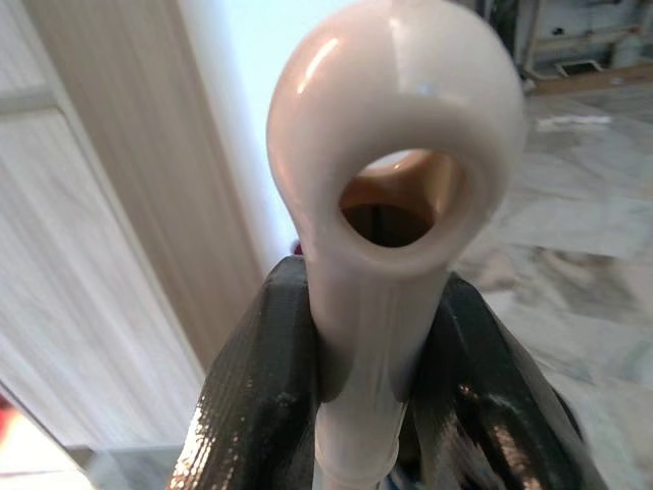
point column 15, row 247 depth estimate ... 23 in.
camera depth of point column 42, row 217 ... 22 in.
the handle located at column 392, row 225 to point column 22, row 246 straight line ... 27 in.
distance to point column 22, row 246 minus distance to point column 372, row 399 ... 20 in.
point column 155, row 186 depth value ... 25 in.
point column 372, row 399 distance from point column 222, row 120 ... 37 in.
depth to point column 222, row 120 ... 36 in.
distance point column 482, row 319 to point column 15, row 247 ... 28 in.
